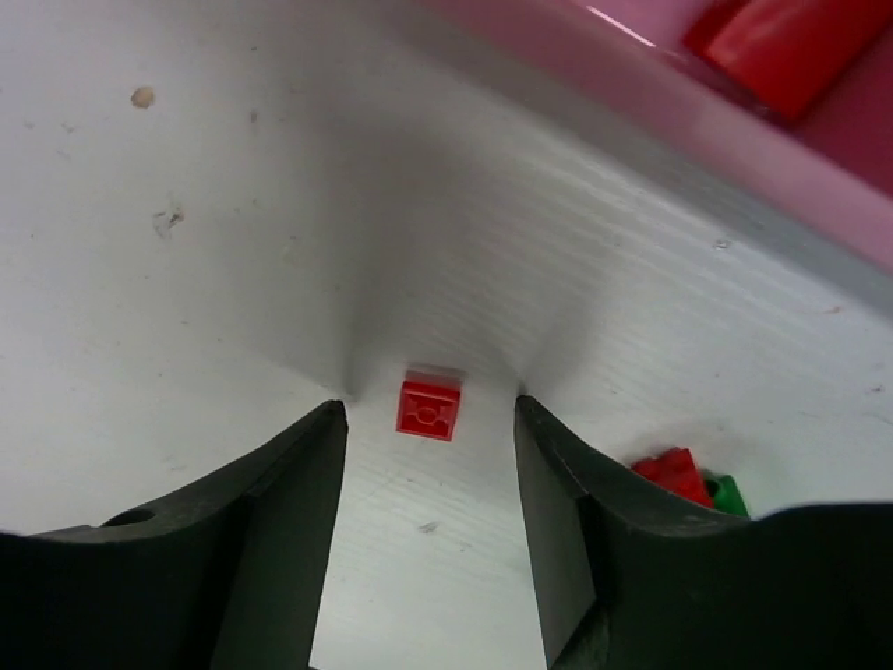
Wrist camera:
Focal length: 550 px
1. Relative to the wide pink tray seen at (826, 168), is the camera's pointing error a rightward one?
No
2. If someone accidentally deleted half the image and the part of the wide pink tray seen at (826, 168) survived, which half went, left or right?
Left
